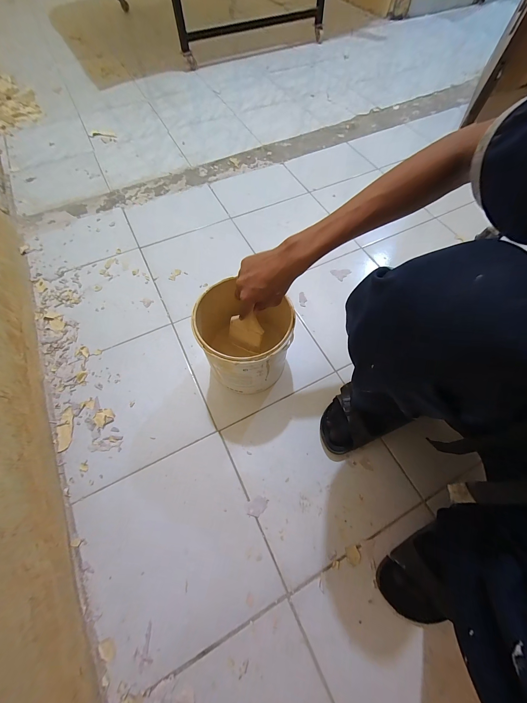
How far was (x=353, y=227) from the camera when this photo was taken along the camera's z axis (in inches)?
14.30

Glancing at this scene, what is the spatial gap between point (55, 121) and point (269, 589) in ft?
5.784

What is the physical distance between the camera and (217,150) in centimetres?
102.6

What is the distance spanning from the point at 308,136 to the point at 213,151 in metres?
0.396

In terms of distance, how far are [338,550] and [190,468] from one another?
1.027 ft

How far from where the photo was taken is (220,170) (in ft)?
3.156

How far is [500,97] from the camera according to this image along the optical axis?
1.233m

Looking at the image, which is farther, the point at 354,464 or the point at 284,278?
the point at 354,464

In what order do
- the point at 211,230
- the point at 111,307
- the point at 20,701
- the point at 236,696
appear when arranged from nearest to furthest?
the point at 20,701 → the point at 236,696 → the point at 111,307 → the point at 211,230

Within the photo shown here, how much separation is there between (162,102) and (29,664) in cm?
178.5

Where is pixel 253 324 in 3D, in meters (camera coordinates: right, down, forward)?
(-0.019, -0.053, 0.526)

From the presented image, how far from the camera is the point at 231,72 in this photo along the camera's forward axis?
1.340 meters

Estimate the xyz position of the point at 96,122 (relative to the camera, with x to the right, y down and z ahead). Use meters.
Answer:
(-0.691, -0.945, 1.079)

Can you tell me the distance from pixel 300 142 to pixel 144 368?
106.6 centimetres

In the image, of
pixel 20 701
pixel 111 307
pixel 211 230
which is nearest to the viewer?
pixel 20 701

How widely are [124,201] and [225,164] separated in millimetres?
393

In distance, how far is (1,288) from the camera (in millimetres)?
618

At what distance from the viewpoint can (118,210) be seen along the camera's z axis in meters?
0.856

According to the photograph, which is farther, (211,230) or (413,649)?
(211,230)

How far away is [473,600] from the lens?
0.312m

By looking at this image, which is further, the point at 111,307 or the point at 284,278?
the point at 111,307

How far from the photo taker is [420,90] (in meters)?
1.235

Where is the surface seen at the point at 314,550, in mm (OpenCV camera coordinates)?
(92, 360, 471)
